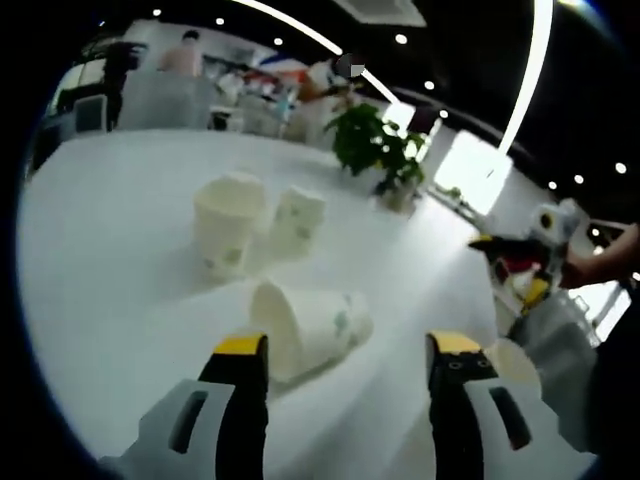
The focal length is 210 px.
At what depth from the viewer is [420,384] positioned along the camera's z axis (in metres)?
0.180

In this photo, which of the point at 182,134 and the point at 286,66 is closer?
the point at 182,134

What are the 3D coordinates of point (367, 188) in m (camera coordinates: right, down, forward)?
(0.099, -0.214, 0.777)

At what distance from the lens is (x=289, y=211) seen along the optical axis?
245mm

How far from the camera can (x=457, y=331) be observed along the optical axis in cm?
28.7

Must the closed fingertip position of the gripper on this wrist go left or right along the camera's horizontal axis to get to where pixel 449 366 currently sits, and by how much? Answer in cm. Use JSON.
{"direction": "right", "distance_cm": 5.0}

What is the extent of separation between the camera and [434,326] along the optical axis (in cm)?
27.6

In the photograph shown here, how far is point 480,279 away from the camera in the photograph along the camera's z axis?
552 mm

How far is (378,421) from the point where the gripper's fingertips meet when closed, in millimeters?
106

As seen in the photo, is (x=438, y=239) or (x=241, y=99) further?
(x=241, y=99)

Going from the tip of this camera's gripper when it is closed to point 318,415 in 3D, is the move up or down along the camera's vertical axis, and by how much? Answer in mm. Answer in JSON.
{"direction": "down", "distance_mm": 80}

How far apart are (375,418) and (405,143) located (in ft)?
2.333

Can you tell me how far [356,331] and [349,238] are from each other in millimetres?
252

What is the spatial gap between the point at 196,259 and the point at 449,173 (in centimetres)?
541.0

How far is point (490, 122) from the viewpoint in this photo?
314.4 cm

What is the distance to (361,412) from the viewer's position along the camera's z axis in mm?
137

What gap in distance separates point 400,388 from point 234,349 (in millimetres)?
167

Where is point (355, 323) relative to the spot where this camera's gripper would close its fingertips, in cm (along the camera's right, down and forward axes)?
(1.4, 1.0, 3.2)

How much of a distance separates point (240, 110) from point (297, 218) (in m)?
2.533

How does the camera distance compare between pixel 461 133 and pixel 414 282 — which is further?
pixel 461 133

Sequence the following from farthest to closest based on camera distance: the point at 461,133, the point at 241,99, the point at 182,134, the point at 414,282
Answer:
1. the point at 461,133
2. the point at 241,99
3. the point at 182,134
4. the point at 414,282

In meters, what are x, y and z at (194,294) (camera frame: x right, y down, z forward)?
(-0.138, 0.046, 0.162)

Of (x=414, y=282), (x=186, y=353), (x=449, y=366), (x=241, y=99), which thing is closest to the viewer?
(x=449, y=366)

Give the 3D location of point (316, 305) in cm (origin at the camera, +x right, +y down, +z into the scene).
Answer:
(-1.6, 4.0, 13.7)

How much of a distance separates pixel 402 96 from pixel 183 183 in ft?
19.100

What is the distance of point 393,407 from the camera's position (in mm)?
149

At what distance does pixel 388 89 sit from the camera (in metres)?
4.264
